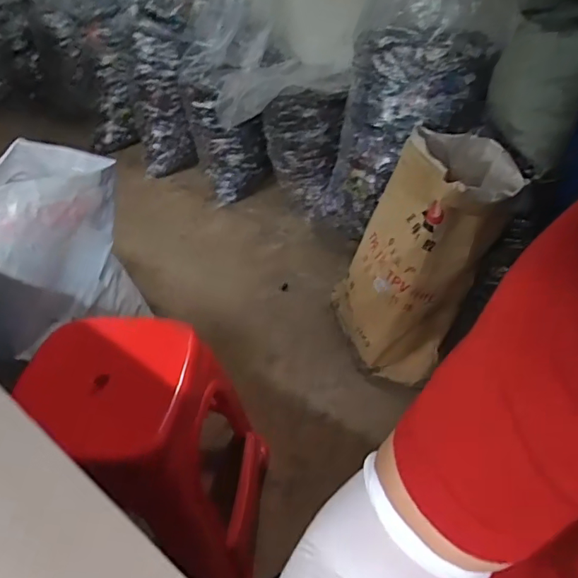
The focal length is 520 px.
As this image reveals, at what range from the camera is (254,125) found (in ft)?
5.971

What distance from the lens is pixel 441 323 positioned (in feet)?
4.045

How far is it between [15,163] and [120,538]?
3.189 ft

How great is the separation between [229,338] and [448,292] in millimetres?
583

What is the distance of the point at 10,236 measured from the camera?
956 mm

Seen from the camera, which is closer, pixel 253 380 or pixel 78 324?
pixel 78 324

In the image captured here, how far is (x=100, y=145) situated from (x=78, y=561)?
2.303 metres

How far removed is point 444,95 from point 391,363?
715 millimetres

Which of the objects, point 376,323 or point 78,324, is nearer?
point 78,324

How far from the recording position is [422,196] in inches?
44.69

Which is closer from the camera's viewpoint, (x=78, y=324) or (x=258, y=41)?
(x=78, y=324)

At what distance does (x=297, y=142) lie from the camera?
1.714 meters

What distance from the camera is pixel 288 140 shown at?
1714 millimetres

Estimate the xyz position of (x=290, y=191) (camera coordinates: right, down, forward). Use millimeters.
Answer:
(6, -355, 1873)

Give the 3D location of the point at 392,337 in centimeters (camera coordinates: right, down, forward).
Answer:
(25.1, 11.7, 124.9)

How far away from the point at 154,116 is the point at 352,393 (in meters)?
1.420

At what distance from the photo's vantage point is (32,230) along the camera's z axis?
3.193ft

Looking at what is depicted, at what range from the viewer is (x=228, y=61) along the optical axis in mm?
1883

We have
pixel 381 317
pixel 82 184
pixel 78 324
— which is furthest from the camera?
pixel 381 317

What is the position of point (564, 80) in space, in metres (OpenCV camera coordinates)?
(0.550, -0.415, 1.028)

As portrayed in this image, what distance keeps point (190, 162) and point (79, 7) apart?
0.743 metres

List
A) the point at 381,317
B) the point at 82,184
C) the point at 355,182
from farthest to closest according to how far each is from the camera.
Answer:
the point at 355,182
the point at 381,317
the point at 82,184

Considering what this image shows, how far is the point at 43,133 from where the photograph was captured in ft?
7.714
